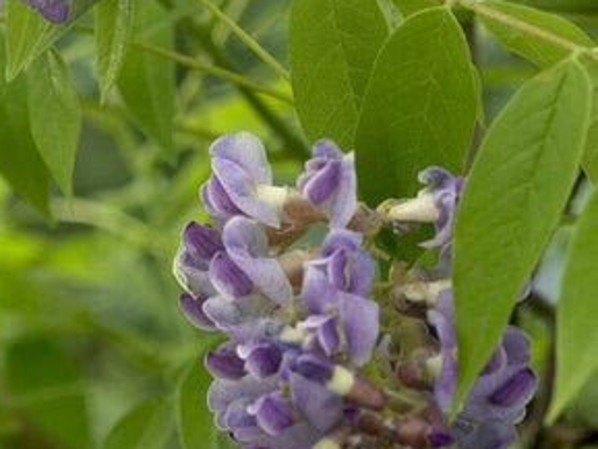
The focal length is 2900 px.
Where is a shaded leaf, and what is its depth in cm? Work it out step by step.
Location: (514, 205)
Endpoints: (460, 396), (567, 61)
Size in the image = √((567 - 460)² + (396 - 61)²) = 352 px
Real size ≈ 6.2 cm
Distance = focal length × real size / size in the image = 2900 × 6.2 / 352 = 51.1 cm
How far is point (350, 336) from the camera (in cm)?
52.7
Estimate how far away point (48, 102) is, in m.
0.617
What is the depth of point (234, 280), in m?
0.540
